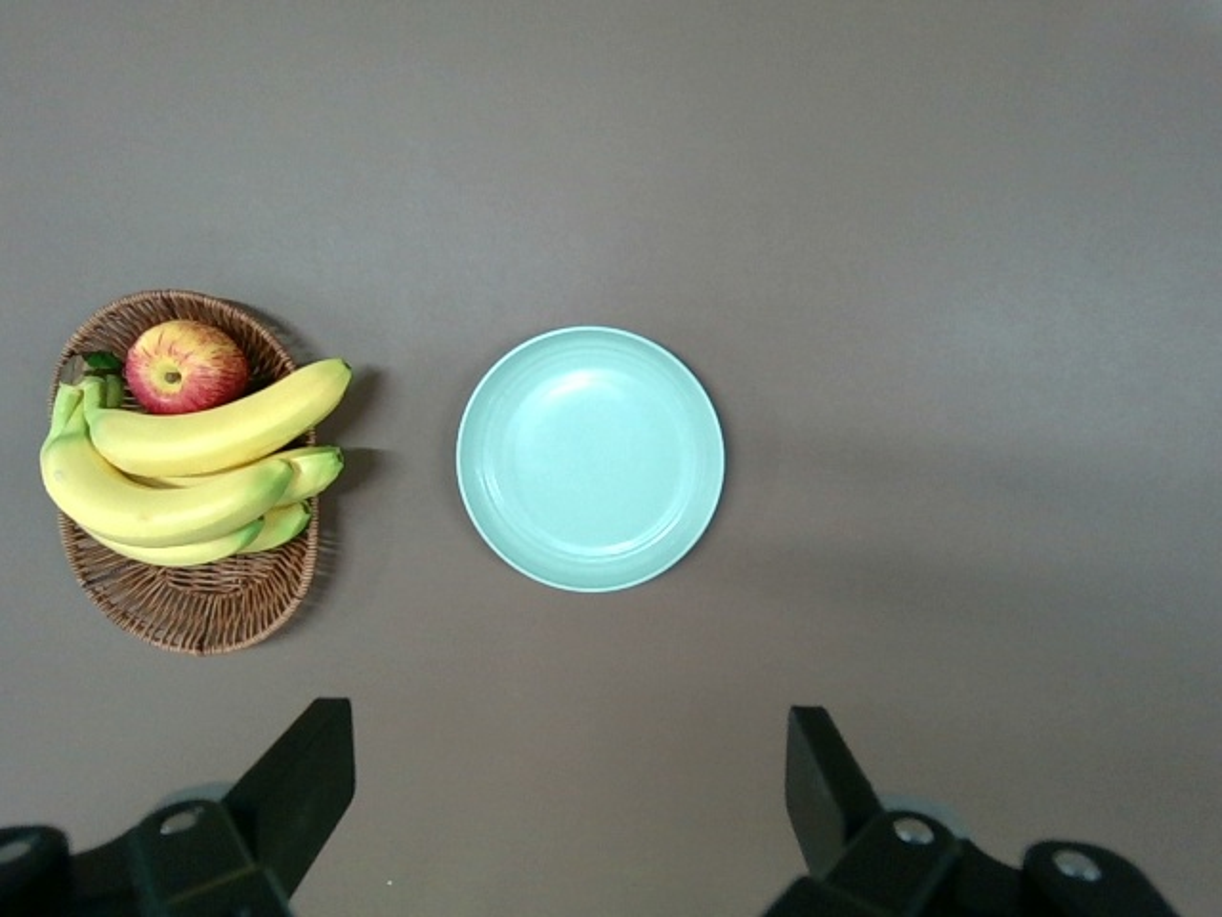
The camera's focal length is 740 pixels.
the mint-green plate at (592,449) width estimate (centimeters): 19.9
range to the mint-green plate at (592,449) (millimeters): 568
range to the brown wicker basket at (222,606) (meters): 0.594
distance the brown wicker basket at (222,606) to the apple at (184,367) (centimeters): 20.3
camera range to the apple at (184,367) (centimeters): 50.4
